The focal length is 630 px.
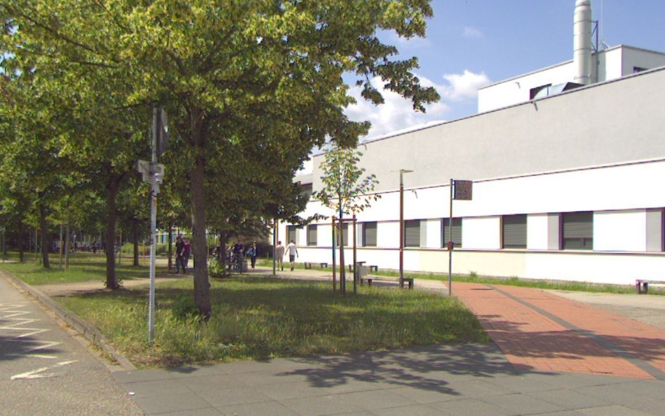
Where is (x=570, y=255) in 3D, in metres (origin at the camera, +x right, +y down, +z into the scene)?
(9.46, 1.88, 27.03)

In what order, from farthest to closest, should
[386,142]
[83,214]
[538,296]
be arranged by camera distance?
[386,142] > [83,214] > [538,296]

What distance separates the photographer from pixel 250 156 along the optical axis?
395 inches

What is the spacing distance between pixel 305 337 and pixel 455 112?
29418 mm

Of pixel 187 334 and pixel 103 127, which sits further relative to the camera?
pixel 103 127

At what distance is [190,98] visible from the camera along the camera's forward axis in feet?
26.3

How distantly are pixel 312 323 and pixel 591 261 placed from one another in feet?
63.0

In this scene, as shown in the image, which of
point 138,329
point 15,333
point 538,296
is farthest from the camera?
point 538,296

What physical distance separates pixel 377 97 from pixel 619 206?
18201mm

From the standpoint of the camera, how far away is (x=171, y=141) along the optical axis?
10.3m

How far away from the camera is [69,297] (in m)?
11.9

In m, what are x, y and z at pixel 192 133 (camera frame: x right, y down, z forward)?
(-2.18, -1.12, 9.57)

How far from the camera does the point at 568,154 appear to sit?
98.2 feet

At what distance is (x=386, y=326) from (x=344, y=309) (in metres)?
2.74

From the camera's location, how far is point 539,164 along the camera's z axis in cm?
3122

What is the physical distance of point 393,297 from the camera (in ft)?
47.2

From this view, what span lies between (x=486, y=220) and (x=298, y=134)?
2178 cm

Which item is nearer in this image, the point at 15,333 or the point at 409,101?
the point at 15,333

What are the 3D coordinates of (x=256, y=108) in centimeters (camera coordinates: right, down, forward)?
(-119, -147, 966)

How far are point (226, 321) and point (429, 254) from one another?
1037 inches

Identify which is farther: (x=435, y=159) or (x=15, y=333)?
(x=435, y=159)

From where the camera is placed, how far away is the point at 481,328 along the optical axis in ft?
32.3

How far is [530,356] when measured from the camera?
303 inches
